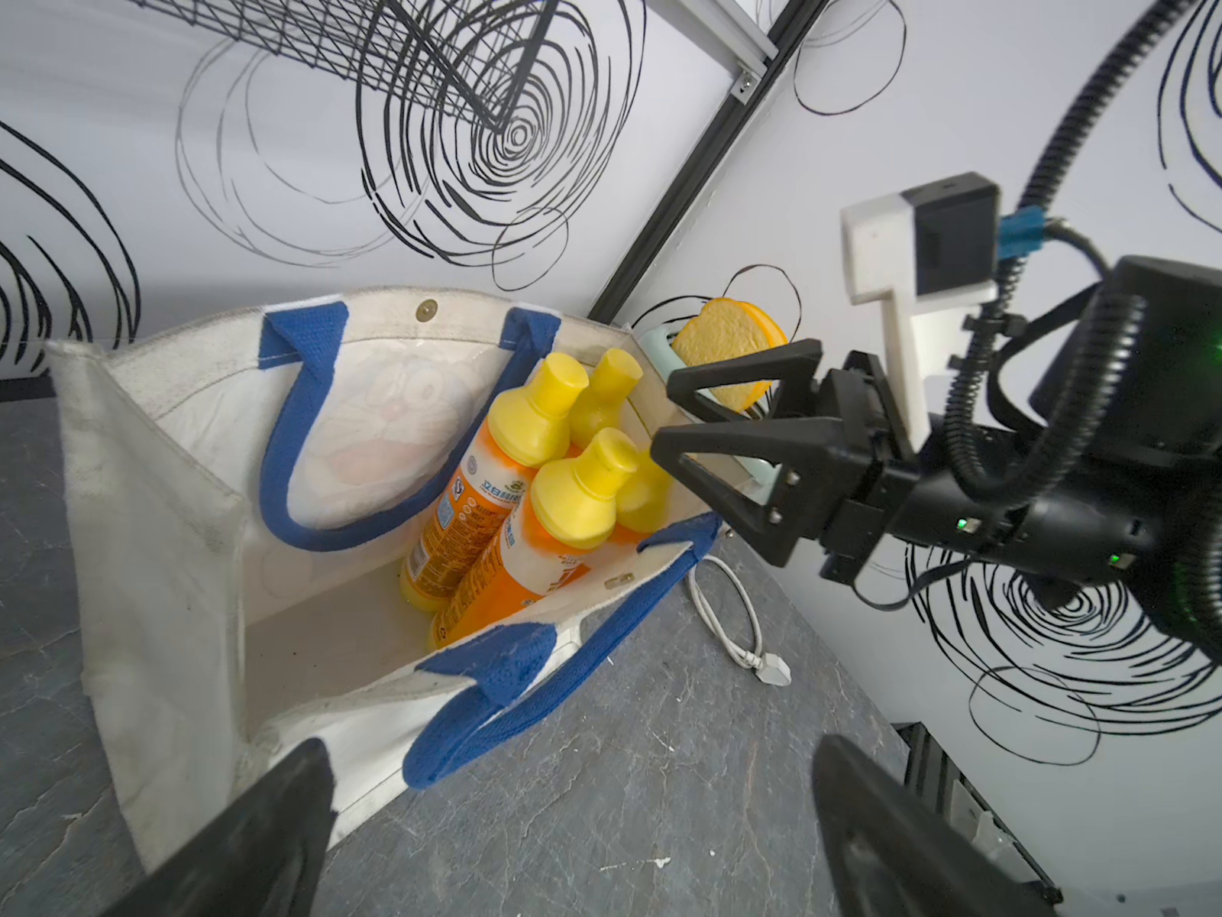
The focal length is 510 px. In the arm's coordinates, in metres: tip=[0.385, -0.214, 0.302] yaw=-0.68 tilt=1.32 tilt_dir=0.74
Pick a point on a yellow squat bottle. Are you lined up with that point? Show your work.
Yellow squat bottle: pixel (522, 437)
Where the gripper would land if lowered straight down: below the image
Error right in the image: about 0.023 m
Error up in the image: about 0.195 m
Image right, in the arm's axes = (cos(yaw), sin(yaw)) = (cos(-0.68), sin(-0.68)) = (0.778, -0.629)
Image up, in the arm's axes = (-sin(yaw), cos(yaw)) = (0.629, 0.778)
Move = error right * image right + error up * image up = 0.023 * (0.778, -0.629) + 0.195 * (0.629, 0.778) = (0.141, 0.137) m
Target = tip + move = (0.385, -0.214) + (0.141, 0.137) = (0.526, -0.077) m
Distance to move = sqrt(0.141^2 + 0.137^2) = 0.197 m
Lined up (within 0.02 m)? 0.197 >= 0.02, so no
